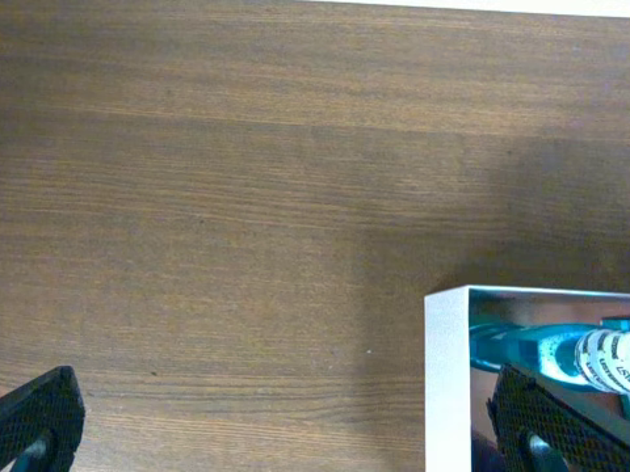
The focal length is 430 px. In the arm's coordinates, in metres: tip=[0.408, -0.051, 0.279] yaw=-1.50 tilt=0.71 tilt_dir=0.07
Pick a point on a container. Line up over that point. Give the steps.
Container: pixel (446, 382)
Where the gripper would land: (291, 357)
Error right in the image ≈ 0.117 m
Error up in the image ≈ -0.016 m
Image right, in the arm's axes = (cos(yaw), sin(yaw)) = (cos(-1.50), sin(-1.50)) = (0.071, -0.997)
Image up, in the arm's axes = (-sin(yaw), cos(yaw)) = (0.997, 0.071)
Move = error right · image right + error up · image up = 0.117 · (0.071, -0.997) + (-0.016) · (0.997, 0.071) = (-0.008, -0.118) m
New position = tip + move = (0.408, -0.051) + (-0.008, -0.118) = (0.400, -0.169) m
Distance to move = √((-0.008)² + (-0.118)²) = 0.118 m
Already lined up (within 0.02 m)? 0.118 ≥ 0.02, so no
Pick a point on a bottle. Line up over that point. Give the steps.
Bottle: pixel (586, 357)
Where the gripper would land: (291, 357)
Error right in the image ≈ 0.162 m
Error up in the image ≈ 0.004 m
Image right, in the arm's axes = (cos(yaw), sin(yaw)) = (cos(-1.50), sin(-1.50)) = (0.071, -0.997)
Image up, in the arm's axes = (-sin(yaw), cos(yaw)) = (0.997, 0.071)
Move = error right · image right + error up · image up = 0.162 · (0.071, -0.997) + 0.004 · (0.997, 0.071) = (0.015, -0.161) m
New position = tip + move = (0.408, -0.051) + (0.015, -0.161) = (0.423, -0.212) m
Distance to move = √(0.015² + (-0.161)²) = 0.162 m
Already lined up (within 0.02 m)? 0.162 ≥ 0.02, so no
